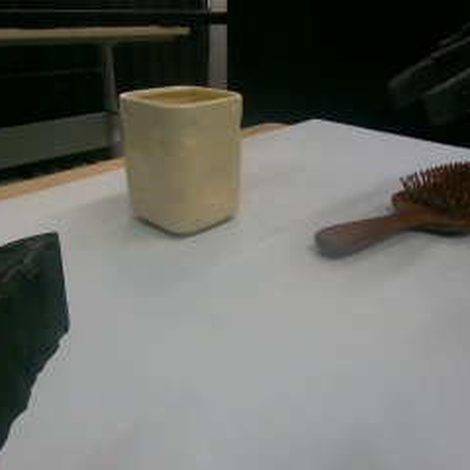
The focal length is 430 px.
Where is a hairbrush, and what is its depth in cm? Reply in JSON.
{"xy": [461, 196], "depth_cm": 38.2}
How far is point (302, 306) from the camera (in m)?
0.280
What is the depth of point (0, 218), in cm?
39.2
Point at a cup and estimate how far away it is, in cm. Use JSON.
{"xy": [179, 120], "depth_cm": 31.2}
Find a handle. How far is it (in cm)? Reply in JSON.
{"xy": [343, 239], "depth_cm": 33.2}
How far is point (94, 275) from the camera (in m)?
0.309
